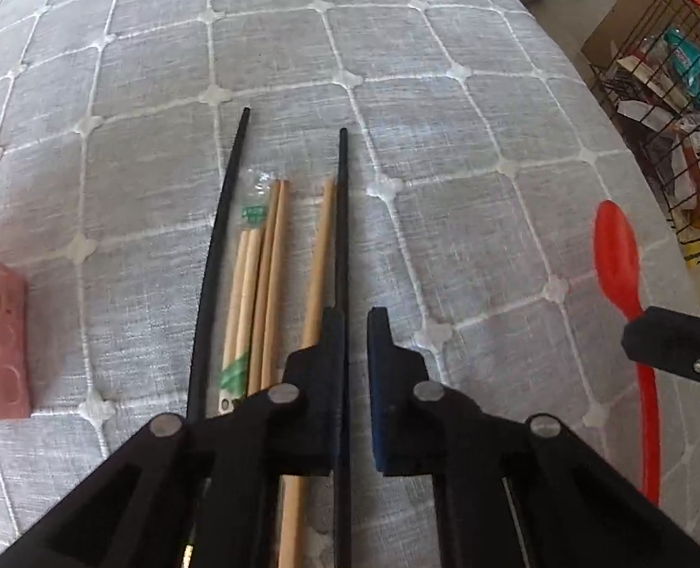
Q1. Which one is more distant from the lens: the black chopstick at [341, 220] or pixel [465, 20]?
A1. Pixel [465, 20].

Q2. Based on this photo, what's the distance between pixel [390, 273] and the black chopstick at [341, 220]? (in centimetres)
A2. Roughly 3.1 centimetres.

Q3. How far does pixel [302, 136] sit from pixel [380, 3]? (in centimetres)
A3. Roughly 13.2 centimetres.

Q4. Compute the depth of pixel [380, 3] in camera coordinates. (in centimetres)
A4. Roughly 20.6 centimetres.

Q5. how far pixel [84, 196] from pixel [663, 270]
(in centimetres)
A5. Roughly 33.5 centimetres.

